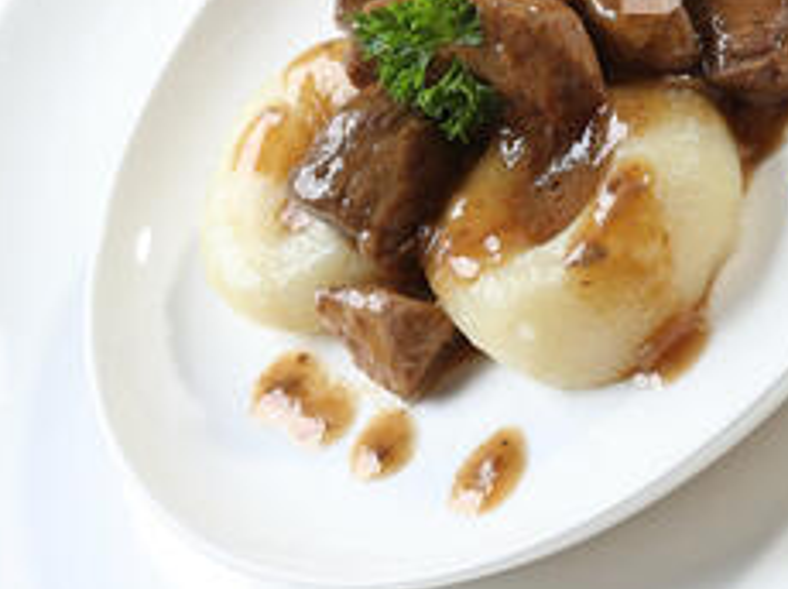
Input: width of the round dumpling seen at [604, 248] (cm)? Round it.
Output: 7cm.
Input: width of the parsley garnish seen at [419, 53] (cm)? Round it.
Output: 3cm.
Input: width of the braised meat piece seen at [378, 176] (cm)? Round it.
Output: 4cm.
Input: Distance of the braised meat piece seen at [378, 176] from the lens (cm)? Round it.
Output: 61cm.
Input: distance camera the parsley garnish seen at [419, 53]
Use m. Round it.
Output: 0.61m.
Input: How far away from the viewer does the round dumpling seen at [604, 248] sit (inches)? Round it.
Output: 23in.
